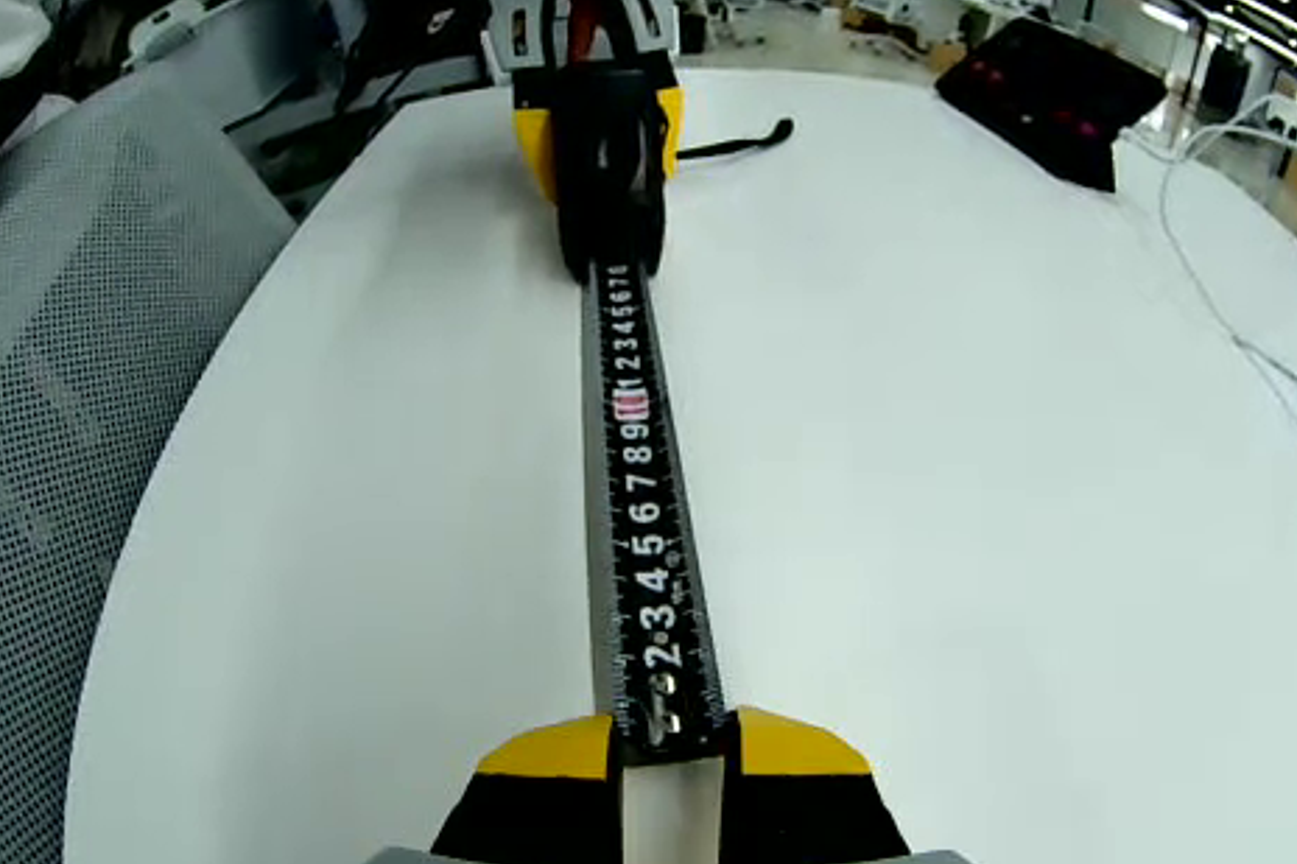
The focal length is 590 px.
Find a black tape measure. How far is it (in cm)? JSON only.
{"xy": [672, 717], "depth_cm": 11.5}
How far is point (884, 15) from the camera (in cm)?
349.6
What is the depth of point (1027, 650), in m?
0.137
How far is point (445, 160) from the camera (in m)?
0.357
